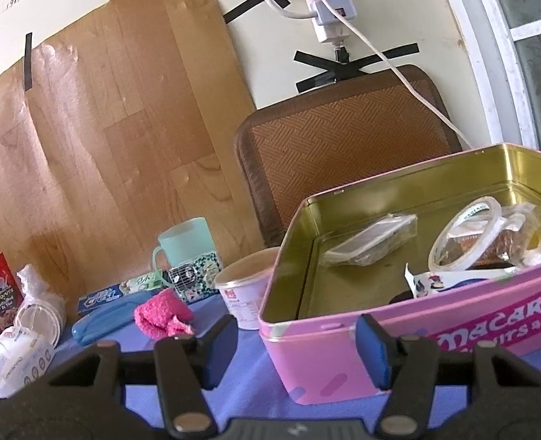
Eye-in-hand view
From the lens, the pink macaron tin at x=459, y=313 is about 16.3 cm away.
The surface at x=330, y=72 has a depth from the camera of 54.0 cm.
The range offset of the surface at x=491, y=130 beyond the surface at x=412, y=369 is 47.4 cm.
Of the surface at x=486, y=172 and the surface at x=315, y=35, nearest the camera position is the surface at x=486, y=172.
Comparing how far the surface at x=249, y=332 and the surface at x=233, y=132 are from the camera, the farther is the surface at x=233, y=132.
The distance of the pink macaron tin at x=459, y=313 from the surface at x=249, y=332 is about 21.5 cm.
